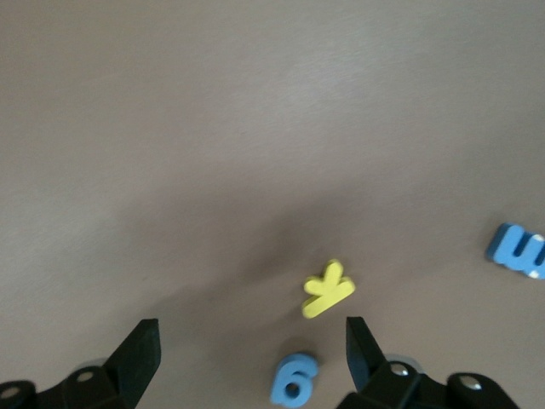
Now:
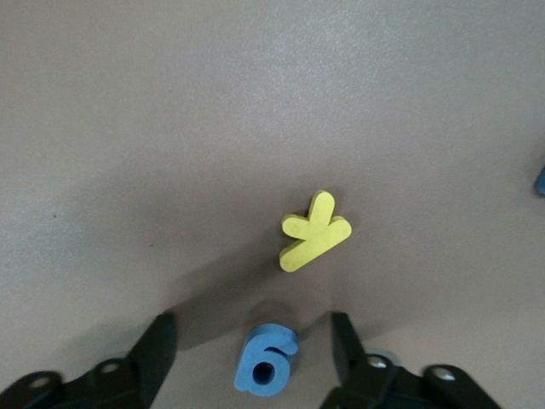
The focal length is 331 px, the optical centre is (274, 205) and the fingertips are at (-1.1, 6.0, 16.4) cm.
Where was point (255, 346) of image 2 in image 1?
[286, 370]
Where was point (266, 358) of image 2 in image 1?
[294, 379]
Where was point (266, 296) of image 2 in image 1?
[293, 333]
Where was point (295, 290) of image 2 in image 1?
[315, 329]
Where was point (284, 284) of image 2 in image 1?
[307, 325]
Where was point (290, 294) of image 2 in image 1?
[311, 332]
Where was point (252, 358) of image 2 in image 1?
[284, 379]
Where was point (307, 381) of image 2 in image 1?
[325, 395]
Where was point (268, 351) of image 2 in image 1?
[296, 374]
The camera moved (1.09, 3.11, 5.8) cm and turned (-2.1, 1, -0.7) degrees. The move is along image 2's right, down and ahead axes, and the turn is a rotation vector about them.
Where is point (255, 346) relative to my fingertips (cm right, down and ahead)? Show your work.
Match in image 1: (286, 370)
Lens distortion: small
Corrected for the turn = (286, 370) rotated by (2.1, -1, 0.7) degrees = (278, 355)
Shift in x = 278 - 255 = 23 px
Pixels from centre = 278 - 274 = 4 px
Depth = (focal length × move right - pixels from centre × move ahead) / shift = (331 × 1.09 - 4 × 5.8) / 23 = (360.79 - 23.2) / 23 = 337.59 / 23 = 14.7 cm
Right of the camera = (x - centre x) × depth / focal length = (255 - 274) × 14.7 / 331 = -0.8 cm
Down from the camera = (y - centre y) × depth / focal length = (346 - 205) × 14.7 / 331 = 6.3 cm
From the fingertips = (right, down, depth) - fingertips = (-0.8, 6.3, 14.7) - (-1.1, 6.0, 16.4) = (0.3, 0.3, -1.7) cm
Between the fingers? yes
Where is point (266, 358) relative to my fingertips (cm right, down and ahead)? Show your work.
Match in image 1: (294, 379)
Lens distortion: small
Corrected for the turn = (294, 379) rotated by (2.1, -1, 0.7) degrees = (286, 364)
Shift in x = 286 - 266 = 20 px
Pixels from centre = 286 - 274 = 12 px
Depth = (focal length × move right - pixels from centre × move ahead) / shift = (331 × 1.09 - 12 × 5.8) / 20 = (360.79 - 69.6) / 20 = 291.19 / 20 = 14.6 cm
Right of the camera = (x - centre x) × depth / focal length = (266 - 274) × 14.6 / 331 = -0.4 cm
Down from the camera = (y - centre y) × depth / focal length = (358 - 205) × 14.6 / 331 = 6.7 cm
From the fingertips = (right, down, depth) - fingertips = (-0.4, 6.7, 14.6) - (-1.1, 6.0, 16.4) = (0.7, 0.7, -1.8) cm
Between the fingers? yes
